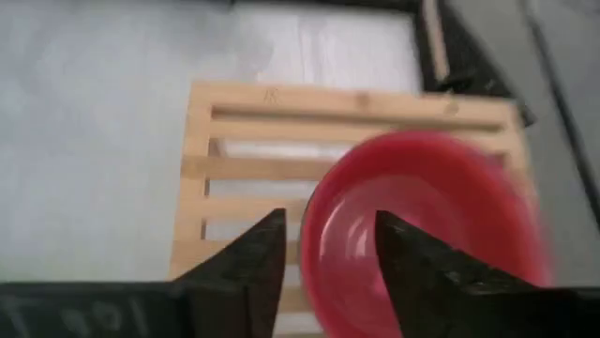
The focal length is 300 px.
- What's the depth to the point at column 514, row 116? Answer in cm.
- ~24.3 cm
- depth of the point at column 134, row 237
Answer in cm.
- ~33.9 cm
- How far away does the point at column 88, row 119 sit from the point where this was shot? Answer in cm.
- ~37.1 cm
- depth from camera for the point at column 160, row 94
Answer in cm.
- ~39.4 cm
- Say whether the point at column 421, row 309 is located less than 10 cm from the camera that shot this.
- yes
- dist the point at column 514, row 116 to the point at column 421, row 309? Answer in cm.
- ~23.5 cm
